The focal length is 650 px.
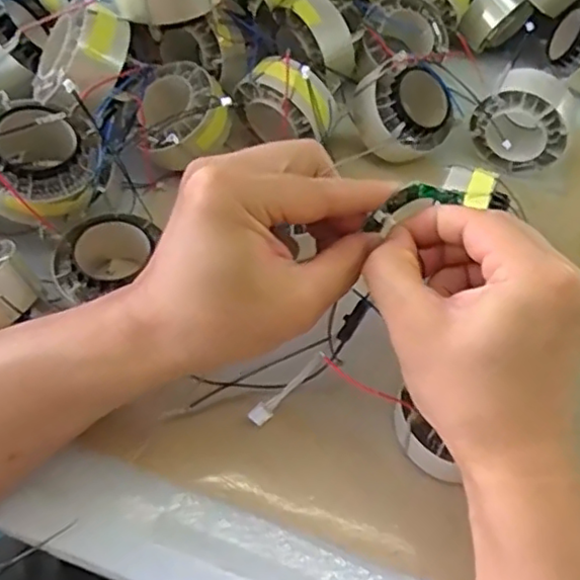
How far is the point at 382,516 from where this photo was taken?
0.365 m

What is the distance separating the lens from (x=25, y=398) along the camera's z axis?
0.942 feet

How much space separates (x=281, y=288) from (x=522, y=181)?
0.252 m

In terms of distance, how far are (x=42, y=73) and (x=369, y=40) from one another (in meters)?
0.224

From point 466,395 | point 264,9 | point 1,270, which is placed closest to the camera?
point 466,395

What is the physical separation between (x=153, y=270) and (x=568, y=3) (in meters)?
0.383

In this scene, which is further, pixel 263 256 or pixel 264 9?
pixel 264 9

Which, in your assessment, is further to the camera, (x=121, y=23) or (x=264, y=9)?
(x=264, y=9)

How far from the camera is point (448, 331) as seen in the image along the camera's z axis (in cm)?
26.2

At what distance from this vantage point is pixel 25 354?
28.5 cm

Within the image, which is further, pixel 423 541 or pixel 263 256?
pixel 423 541

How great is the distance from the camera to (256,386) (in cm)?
36.7

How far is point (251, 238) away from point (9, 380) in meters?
0.119

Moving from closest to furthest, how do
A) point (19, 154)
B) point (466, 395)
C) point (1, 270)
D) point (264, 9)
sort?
point (466, 395), point (1, 270), point (19, 154), point (264, 9)

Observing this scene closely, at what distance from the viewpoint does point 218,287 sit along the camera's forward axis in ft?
0.864

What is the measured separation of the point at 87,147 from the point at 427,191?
0.194 meters

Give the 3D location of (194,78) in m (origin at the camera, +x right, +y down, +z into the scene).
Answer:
(-0.061, -0.136, 0.420)

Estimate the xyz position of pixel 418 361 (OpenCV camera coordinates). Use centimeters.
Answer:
(5.3, 2.9, 26.6)

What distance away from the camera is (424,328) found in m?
0.266

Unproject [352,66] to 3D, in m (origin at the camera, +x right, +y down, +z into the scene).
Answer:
(0.046, -0.164, 0.470)

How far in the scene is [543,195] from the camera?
438mm

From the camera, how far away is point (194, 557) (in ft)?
1.084

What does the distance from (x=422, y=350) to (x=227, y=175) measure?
106 mm
